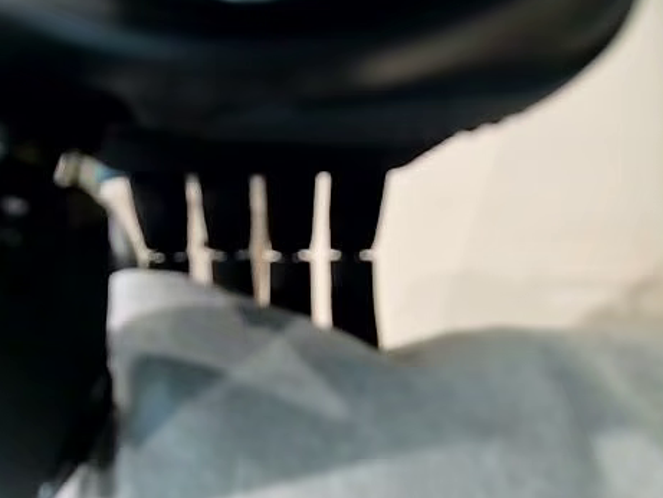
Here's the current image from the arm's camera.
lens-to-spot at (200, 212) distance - 123 mm
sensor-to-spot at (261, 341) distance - 110 mm
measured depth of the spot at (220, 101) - 59 mm
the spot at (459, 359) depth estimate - 118 mm
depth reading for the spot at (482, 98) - 70 mm
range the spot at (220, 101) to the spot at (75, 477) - 94 mm
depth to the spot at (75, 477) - 95 mm
